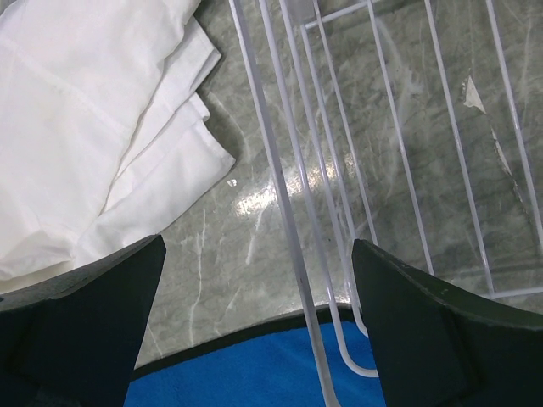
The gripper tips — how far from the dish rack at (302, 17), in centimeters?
Approx. 17.9 cm.
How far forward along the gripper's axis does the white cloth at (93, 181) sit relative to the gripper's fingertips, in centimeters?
Approx. 11.9 cm.
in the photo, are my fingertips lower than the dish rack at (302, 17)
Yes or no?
Yes.
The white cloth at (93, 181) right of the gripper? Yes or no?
No.
